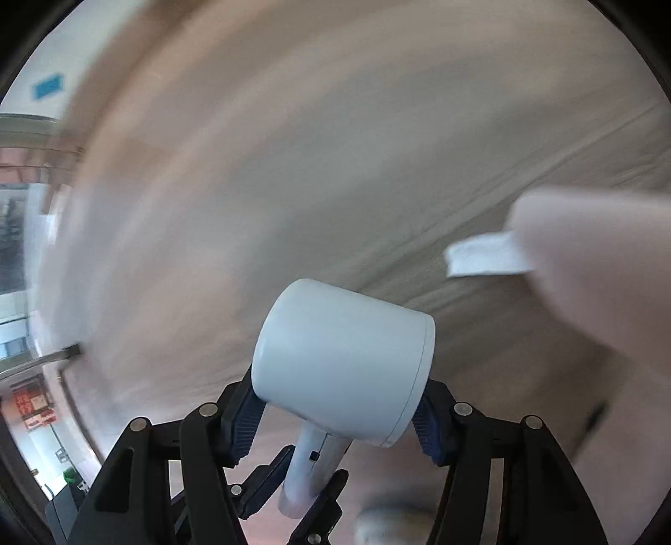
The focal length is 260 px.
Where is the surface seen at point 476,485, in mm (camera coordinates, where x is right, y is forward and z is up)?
(33, 40, -47)

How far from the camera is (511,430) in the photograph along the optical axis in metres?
0.059

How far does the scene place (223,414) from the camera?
70 millimetres

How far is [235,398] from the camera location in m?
0.079

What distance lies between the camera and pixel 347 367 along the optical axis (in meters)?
0.073

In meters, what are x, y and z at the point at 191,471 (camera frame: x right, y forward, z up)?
(-0.034, 0.043, -0.044)

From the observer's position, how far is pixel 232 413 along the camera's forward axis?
0.071m

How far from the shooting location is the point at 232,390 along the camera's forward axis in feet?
0.282

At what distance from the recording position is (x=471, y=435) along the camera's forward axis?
5.7 centimetres

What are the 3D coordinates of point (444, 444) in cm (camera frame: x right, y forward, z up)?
(3.2, 5.9, -4.5)

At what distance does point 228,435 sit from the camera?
63mm

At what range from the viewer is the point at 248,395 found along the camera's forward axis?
83 millimetres
